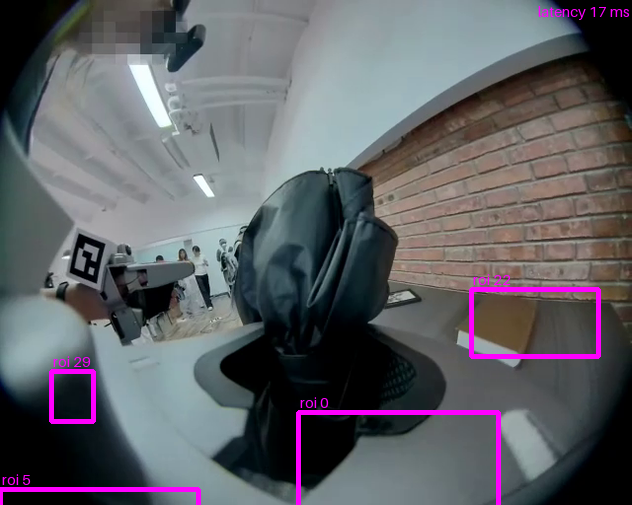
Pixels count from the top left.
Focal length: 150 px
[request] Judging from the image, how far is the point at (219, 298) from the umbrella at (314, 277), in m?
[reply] 4.57
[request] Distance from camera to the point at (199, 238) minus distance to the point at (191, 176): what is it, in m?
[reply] 1.15
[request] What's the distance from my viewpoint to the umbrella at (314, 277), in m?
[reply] 0.08
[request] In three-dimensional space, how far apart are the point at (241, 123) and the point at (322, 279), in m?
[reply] 2.76
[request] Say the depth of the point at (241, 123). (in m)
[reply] 1.69
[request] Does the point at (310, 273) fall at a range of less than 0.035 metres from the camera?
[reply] No.
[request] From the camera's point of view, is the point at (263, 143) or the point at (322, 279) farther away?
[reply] point at (263, 143)
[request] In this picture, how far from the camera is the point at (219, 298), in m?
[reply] 3.55
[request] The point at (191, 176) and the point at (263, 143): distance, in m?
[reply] 1.58
